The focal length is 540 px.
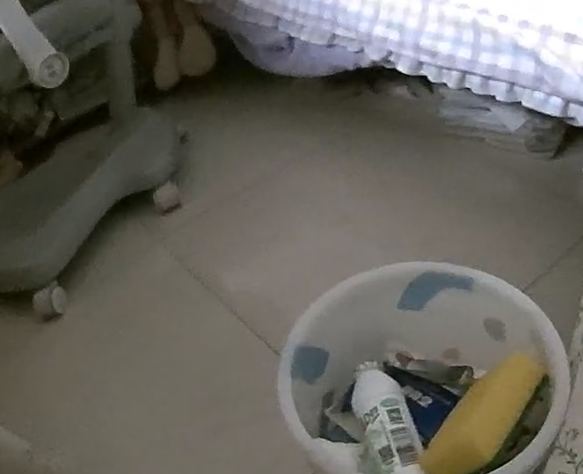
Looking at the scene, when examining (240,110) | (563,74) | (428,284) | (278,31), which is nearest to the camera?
(428,284)

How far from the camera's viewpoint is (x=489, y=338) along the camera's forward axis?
0.385 metres

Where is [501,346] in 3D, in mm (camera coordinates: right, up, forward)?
(157, -80, 377)

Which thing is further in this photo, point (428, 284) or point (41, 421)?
point (41, 421)

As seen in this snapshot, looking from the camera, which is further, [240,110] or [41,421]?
[240,110]

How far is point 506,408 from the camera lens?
0.285m

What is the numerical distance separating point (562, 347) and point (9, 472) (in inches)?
20.94

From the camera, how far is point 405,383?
37.6 centimetres

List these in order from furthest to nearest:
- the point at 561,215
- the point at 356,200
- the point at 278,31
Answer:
the point at 278,31, the point at 356,200, the point at 561,215

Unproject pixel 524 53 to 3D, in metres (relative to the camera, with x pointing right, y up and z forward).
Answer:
(0.304, 0.272, 0.679)

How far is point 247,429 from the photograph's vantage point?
0.660 meters

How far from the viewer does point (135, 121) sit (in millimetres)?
1234

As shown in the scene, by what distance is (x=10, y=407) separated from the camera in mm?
792

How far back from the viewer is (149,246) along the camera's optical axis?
1023 millimetres

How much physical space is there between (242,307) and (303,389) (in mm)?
488

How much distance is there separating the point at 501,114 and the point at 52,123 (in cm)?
123.3

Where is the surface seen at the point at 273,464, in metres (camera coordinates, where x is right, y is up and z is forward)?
(-0.030, -0.269, 0.612)

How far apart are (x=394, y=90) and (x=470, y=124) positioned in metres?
0.279

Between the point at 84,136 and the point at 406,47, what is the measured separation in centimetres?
81.1

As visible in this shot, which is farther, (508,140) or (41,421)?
(508,140)

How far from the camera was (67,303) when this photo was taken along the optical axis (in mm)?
954

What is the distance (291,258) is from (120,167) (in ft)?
1.477

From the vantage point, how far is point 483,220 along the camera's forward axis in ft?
2.908
